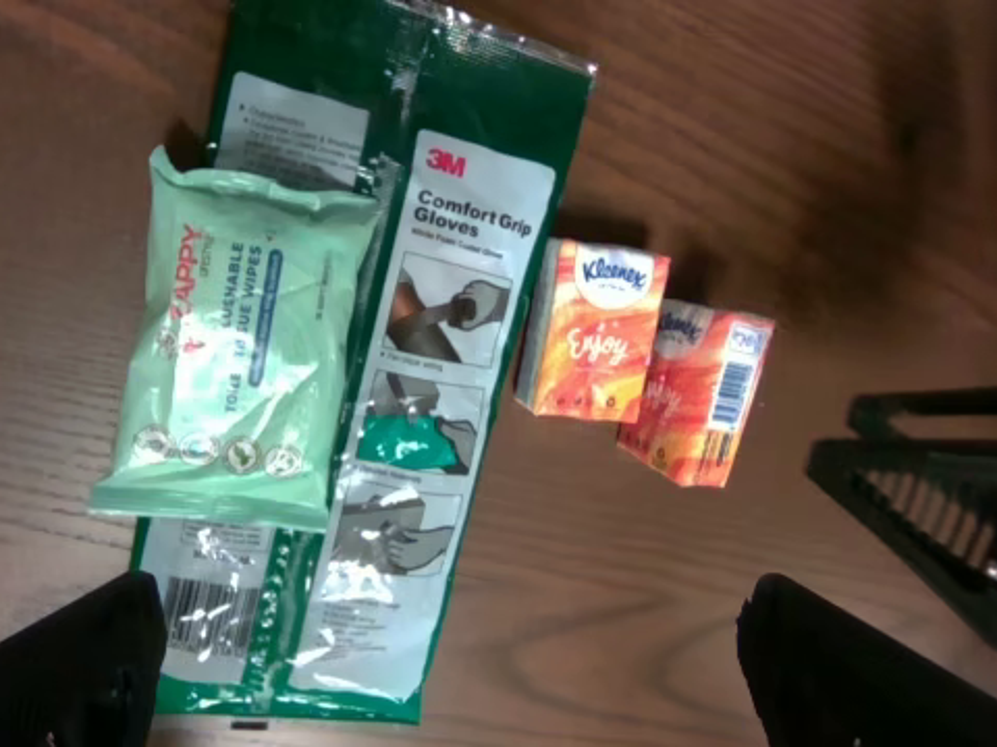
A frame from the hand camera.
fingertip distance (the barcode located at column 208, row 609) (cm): 21.0
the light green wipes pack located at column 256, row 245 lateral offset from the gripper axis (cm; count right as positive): -6.4
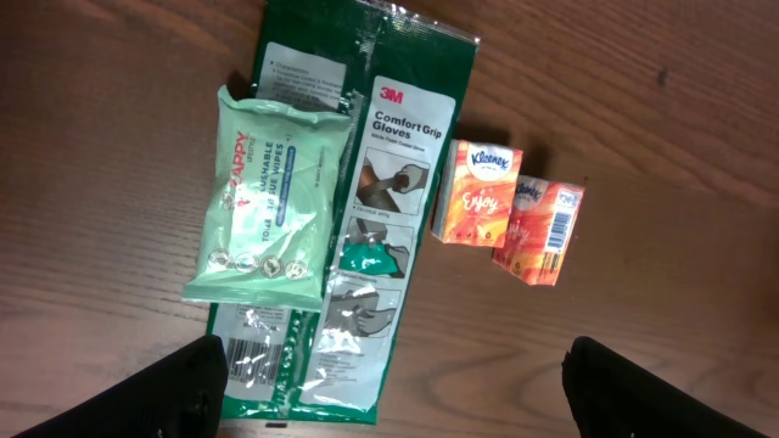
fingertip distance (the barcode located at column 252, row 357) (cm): 21.0
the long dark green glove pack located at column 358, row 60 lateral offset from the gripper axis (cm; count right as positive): -2.2
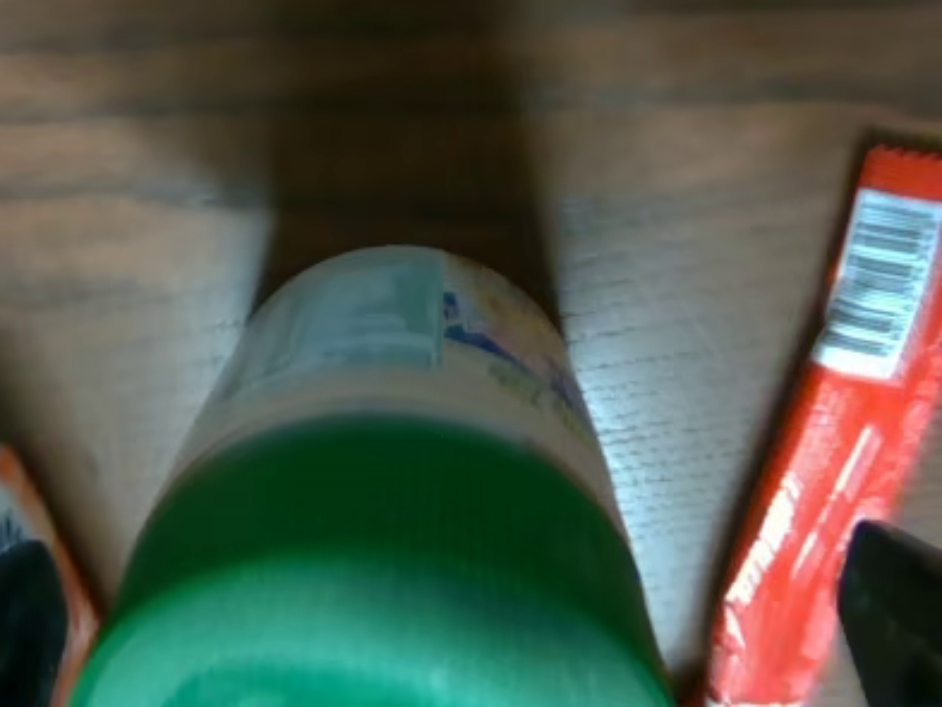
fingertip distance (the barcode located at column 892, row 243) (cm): 10.3
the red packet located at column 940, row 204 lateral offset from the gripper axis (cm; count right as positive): 8.8
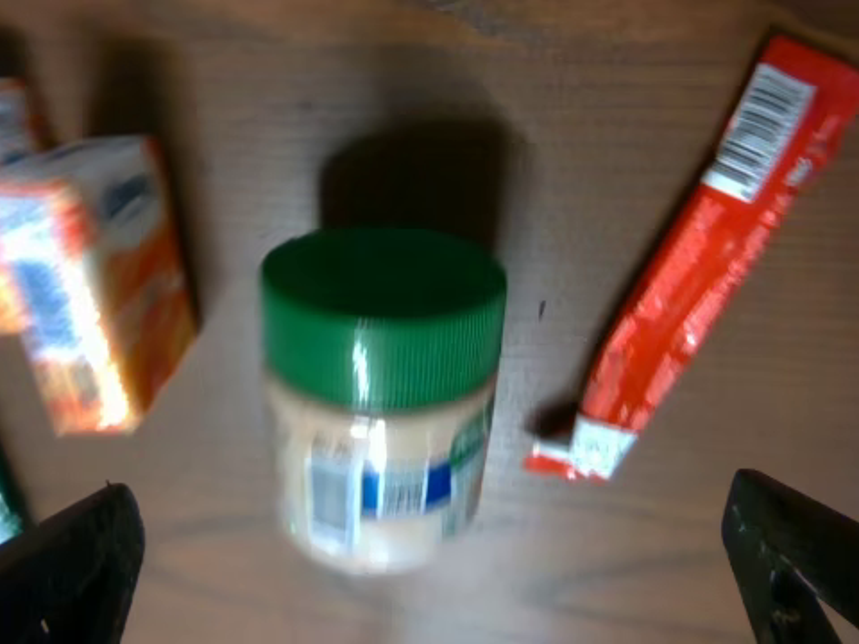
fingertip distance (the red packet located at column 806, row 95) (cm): 15.0
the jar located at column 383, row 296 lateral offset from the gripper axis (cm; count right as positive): -0.9
